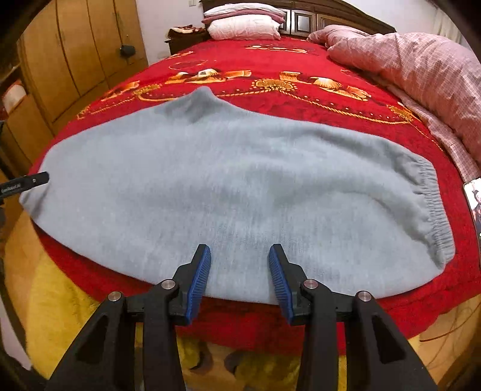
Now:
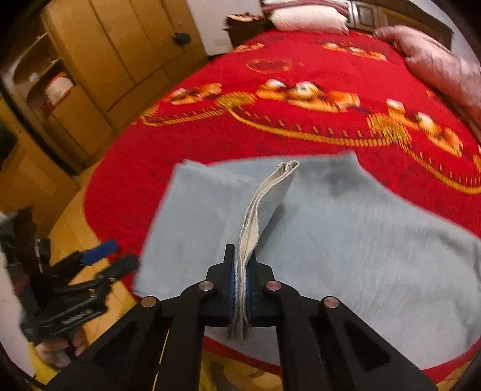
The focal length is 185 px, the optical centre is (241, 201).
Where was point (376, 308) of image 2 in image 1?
[230, 197]
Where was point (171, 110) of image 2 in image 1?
[98, 105]
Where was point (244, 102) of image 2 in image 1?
[152, 89]
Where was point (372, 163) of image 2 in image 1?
[242, 103]
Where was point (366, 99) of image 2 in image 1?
[260, 72]
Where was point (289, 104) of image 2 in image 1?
[185, 83]
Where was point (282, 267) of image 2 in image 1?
[138, 174]
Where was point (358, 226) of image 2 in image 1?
[209, 135]
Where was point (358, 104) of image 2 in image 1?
[248, 75]
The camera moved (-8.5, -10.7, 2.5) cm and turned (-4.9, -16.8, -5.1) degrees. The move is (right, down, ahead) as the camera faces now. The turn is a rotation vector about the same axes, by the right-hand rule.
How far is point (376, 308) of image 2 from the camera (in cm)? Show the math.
Same point in image 1: (230, 197)
Lens distortion: too large to triangulate
Depth: about 11.0 cm
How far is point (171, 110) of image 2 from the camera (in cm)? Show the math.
Same point in image 1: (98, 105)
Lens distortion: too large to triangulate
Depth: about 39.9 cm
